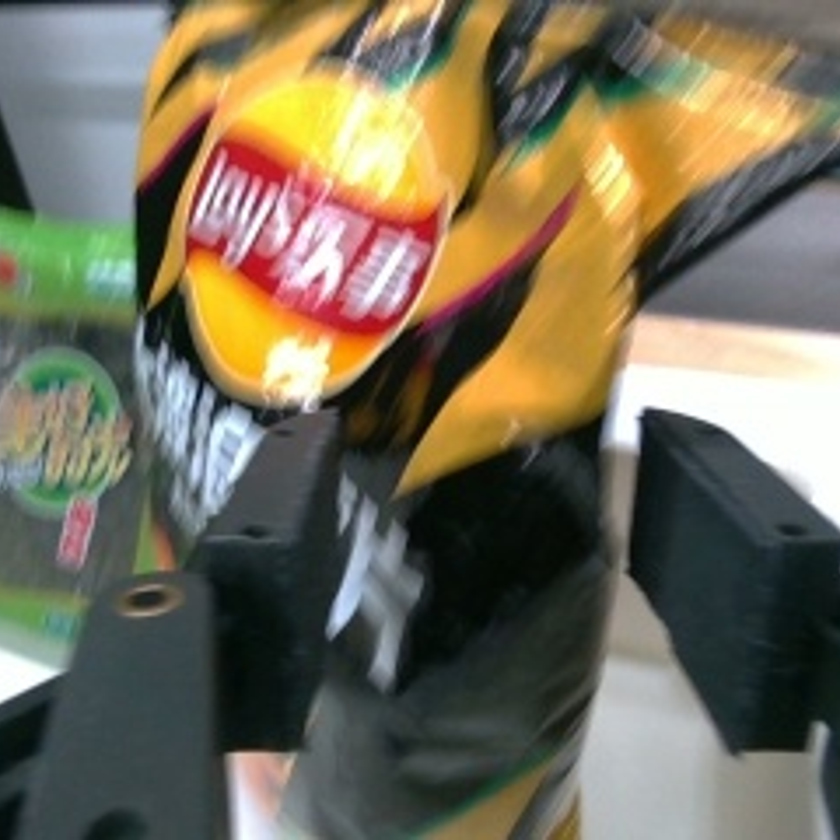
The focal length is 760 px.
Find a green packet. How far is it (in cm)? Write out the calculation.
Location: (40, 435)
Edge pixels: (29, 652), (55, 225)
Apparent size = sqrt((55 - 29)**2 + (652 - 225)**2) = 428 px
Actual size ~ 13.9 cm
Distance from the camera = focal length * actual size / apparent size = 760 * 13.9 / 428 = 24.7 cm
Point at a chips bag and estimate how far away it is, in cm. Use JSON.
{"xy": [348, 246], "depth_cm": 9.9}
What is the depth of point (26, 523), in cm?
24.3
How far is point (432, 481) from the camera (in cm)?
9.5
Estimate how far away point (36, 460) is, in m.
0.241
